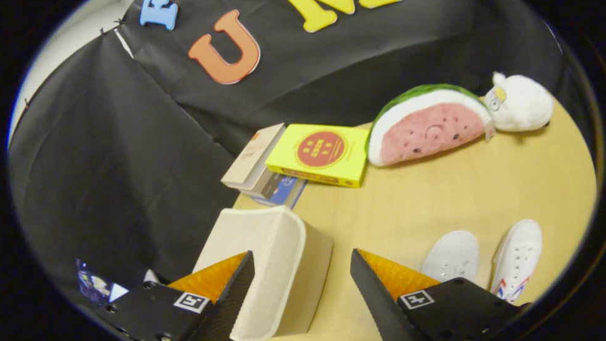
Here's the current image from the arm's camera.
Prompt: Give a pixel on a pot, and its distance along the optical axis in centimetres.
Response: No pot in view, so I can't say.

Prompt: how far is the point at (253, 309) from the point at (289, 89) in real life
I need it in centimetres. No need to be exact.
Response: 69 centimetres

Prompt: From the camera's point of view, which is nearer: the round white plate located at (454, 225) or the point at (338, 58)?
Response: I don't see a round white plate.

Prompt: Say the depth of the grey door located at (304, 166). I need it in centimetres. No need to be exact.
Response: There isn't a grey door in this view.

Prompt: Depth-wise, which is further back, the counter located at (450, 191) or the point at (244, 80)?
Response: the point at (244, 80)

